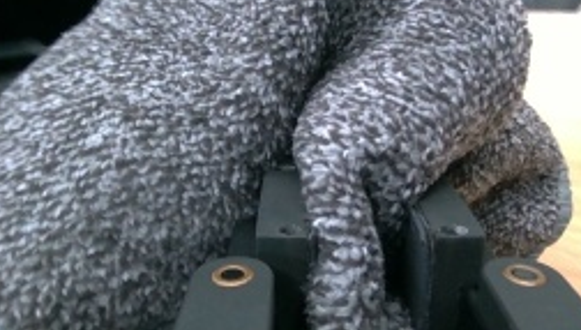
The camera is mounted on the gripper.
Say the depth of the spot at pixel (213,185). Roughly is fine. approximately 87 mm
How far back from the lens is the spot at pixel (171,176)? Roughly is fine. approximately 103 mm
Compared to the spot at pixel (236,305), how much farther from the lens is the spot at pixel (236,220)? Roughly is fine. approximately 25 mm
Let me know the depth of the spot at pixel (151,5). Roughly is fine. approximately 90 mm
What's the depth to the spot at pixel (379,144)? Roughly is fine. approximately 80 mm
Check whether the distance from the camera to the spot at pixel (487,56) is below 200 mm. yes
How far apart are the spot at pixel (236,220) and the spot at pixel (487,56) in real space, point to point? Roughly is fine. approximately 53 mm
